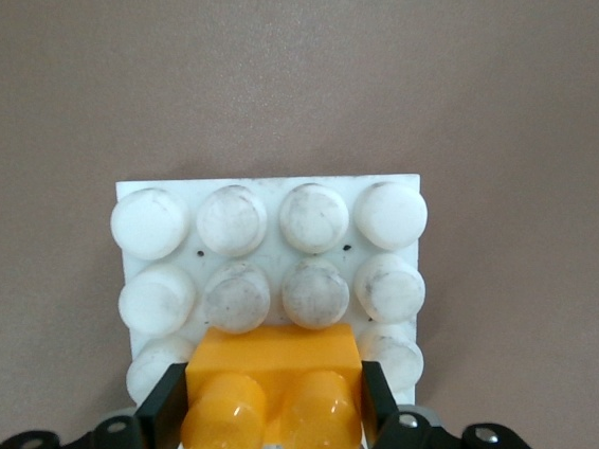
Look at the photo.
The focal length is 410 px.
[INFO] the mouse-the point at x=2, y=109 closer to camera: Not in frame
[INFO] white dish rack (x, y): Not in frame
